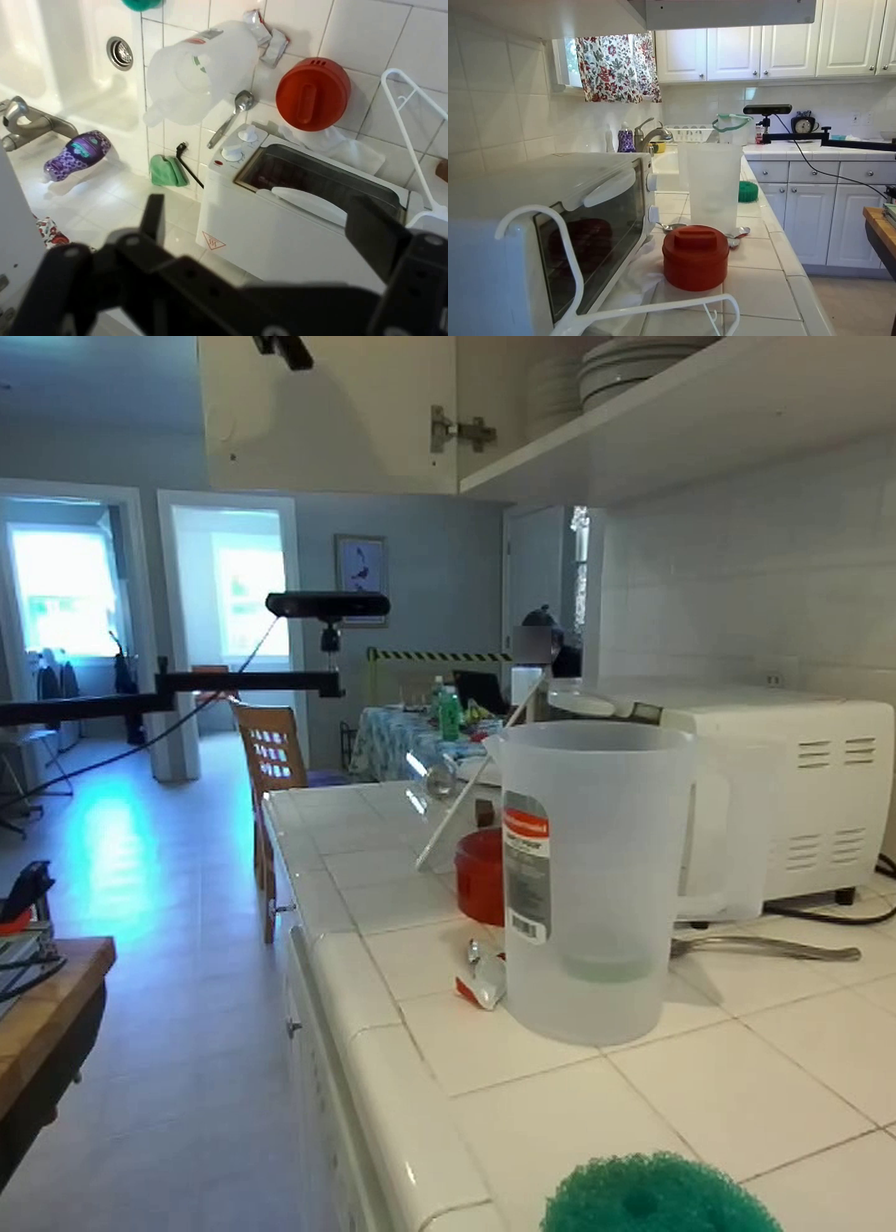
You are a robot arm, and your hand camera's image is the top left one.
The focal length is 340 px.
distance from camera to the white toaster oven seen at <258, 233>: 25.3 inches
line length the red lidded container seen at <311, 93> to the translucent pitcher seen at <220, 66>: 6.5 inches
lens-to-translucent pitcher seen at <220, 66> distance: 21.5 inches
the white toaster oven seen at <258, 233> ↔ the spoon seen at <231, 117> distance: 10.9 inches
